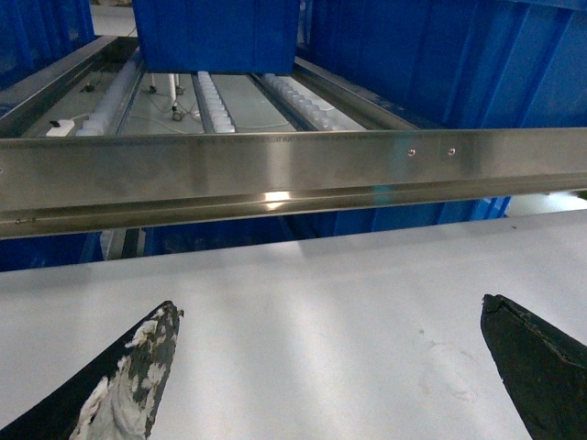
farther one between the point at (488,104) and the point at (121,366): The point at (488,104)
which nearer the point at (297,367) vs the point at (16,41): The point at (297,367)
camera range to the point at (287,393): 0.35 m
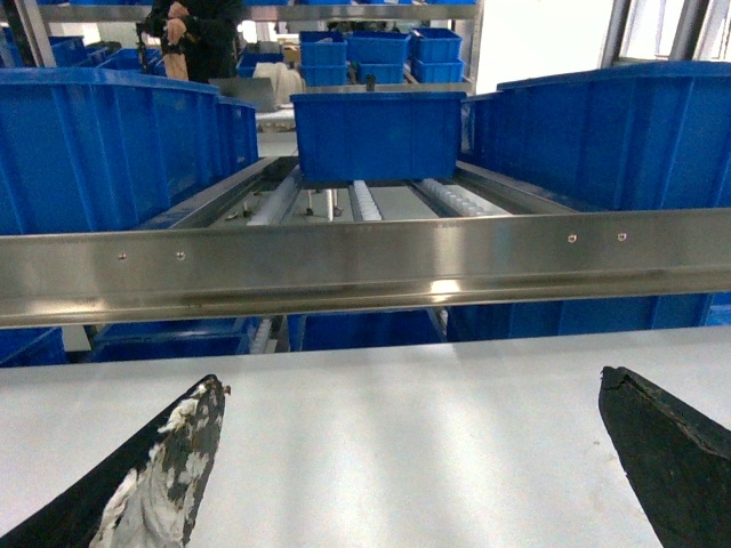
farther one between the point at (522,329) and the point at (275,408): The point at (522,329)
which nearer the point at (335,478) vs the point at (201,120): The point at (335,478)
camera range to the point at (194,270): 0.47 m
